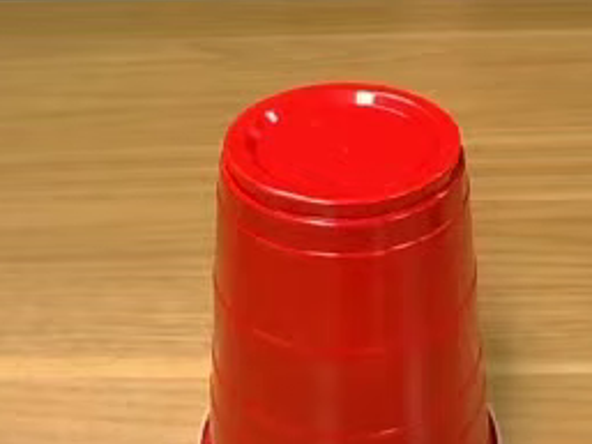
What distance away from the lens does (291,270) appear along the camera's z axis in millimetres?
221

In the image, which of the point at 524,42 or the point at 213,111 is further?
the point at 524,42

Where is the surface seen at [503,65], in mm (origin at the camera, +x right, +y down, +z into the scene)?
(120, -91, 509)

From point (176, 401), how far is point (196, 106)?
21.1cm

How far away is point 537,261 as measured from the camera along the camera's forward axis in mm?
366

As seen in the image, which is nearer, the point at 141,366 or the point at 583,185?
the point at 141,366

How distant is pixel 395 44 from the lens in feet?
1.768

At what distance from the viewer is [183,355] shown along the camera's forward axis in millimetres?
332

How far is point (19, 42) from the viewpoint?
22.14 inches

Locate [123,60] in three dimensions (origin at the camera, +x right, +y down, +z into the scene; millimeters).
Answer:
(-101, -96, 535)

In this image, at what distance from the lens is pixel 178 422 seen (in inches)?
12.09

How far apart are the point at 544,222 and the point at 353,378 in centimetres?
18.6

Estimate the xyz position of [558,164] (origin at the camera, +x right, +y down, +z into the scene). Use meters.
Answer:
(0.126, -0.028, 0.424)

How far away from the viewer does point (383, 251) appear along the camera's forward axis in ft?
0.711

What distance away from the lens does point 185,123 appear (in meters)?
0.472

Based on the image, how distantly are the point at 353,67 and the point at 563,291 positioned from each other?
0.214 meters

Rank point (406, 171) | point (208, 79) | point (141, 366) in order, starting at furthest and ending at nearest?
point (208, 79), point (141, 366), point (406, 171)

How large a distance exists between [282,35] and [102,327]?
0.874ft

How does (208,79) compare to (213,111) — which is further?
(208,79)

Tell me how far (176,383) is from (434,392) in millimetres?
113

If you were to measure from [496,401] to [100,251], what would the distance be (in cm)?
17.6

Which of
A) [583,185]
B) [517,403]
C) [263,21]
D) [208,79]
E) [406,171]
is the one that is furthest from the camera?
[263,21]

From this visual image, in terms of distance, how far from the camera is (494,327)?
0.336m
